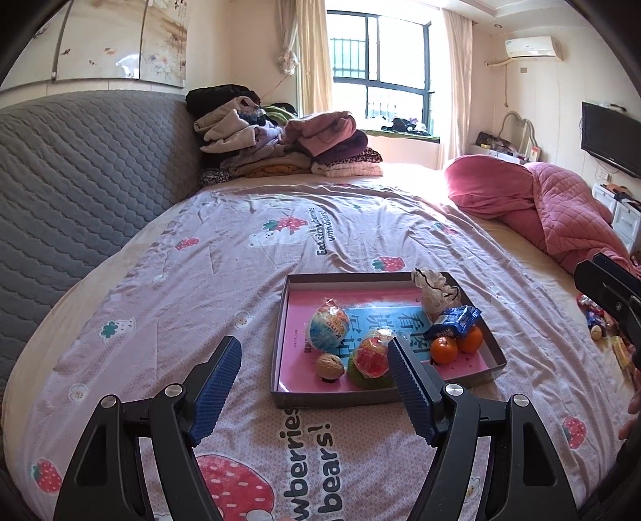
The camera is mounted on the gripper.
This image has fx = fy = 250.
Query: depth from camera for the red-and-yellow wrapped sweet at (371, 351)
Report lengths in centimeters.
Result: 25 centimeters.
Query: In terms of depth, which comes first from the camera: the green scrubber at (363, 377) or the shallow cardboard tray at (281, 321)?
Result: The green scrubber.
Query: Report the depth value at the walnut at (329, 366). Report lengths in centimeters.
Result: 27 centimeters.
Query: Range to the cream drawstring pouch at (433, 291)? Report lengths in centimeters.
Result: 33 centimeters.
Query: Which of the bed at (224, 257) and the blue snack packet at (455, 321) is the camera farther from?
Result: The bed.
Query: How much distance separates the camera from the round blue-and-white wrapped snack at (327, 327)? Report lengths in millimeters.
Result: 294 millimeters.
